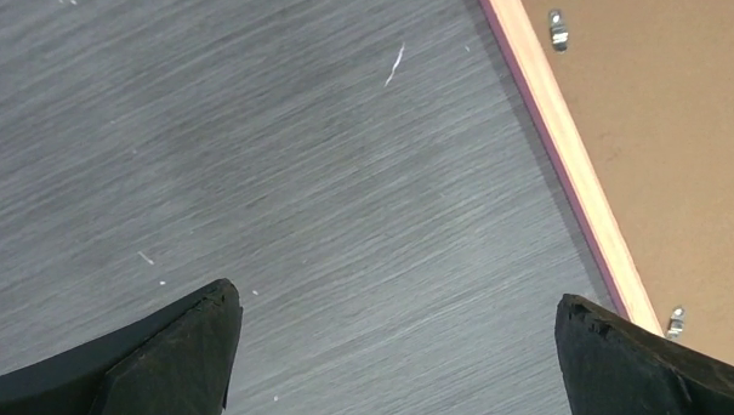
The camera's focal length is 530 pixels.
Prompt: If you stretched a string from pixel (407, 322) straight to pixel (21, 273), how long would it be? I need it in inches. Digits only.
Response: 9.2

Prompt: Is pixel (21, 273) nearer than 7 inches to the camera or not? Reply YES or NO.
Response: NO

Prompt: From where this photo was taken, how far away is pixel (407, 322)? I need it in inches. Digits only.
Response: 13.0

